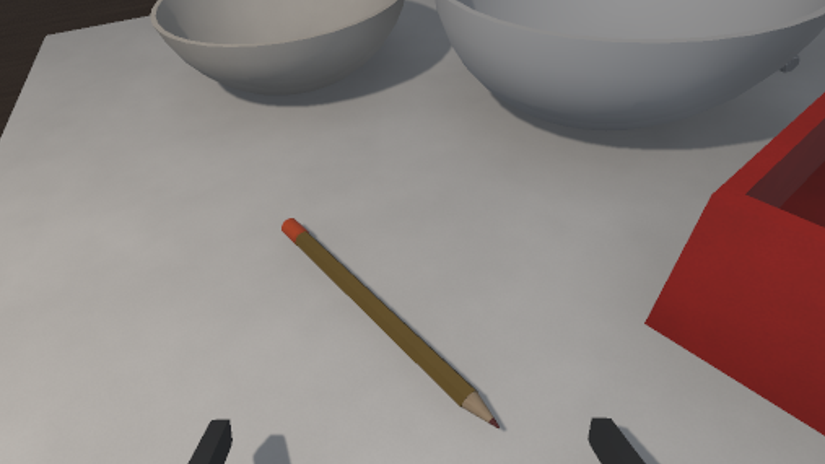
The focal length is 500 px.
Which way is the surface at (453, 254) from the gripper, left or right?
Right.
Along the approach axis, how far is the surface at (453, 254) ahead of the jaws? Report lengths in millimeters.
Estimated 74 millimeters.
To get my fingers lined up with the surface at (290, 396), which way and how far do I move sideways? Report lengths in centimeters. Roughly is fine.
Estimate: 4 centimeters left.
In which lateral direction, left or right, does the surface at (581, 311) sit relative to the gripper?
Hmm, right.
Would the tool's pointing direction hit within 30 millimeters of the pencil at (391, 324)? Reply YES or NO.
YES
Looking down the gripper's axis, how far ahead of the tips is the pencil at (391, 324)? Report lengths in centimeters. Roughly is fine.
Looks like 4 centimeters.
